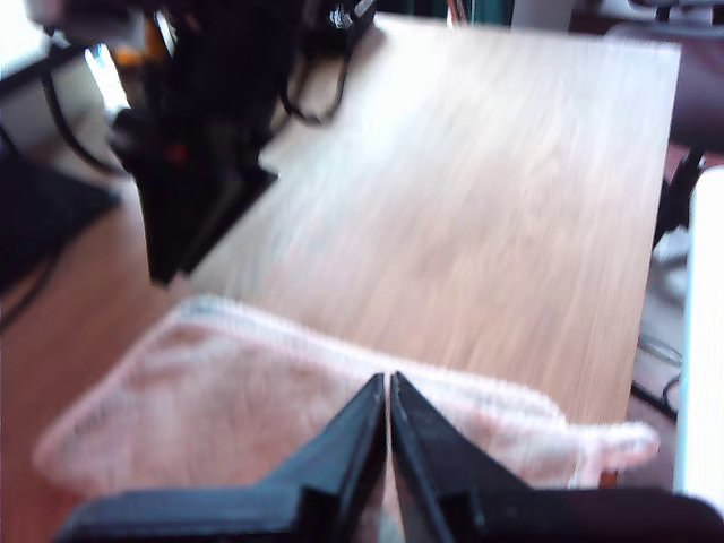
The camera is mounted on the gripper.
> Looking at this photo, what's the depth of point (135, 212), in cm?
Around 45.5 centimeters.
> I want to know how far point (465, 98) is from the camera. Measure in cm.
Close to 54.4 centimeters.
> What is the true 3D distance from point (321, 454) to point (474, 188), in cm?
Approximately 38.2 centimeters.
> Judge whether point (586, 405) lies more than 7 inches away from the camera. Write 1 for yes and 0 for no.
1
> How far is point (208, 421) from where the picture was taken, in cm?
Maybe 29.8 centimeters.
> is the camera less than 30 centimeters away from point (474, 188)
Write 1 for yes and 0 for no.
0
